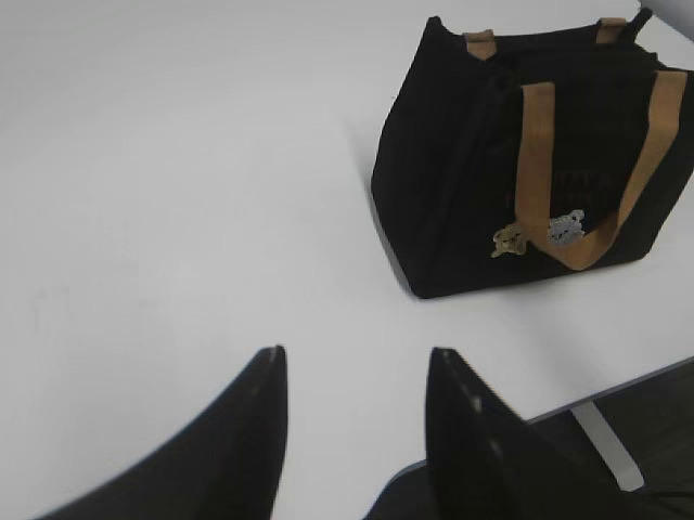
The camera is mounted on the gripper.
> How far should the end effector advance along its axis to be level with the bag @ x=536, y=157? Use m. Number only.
0.19
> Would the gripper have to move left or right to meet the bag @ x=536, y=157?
right
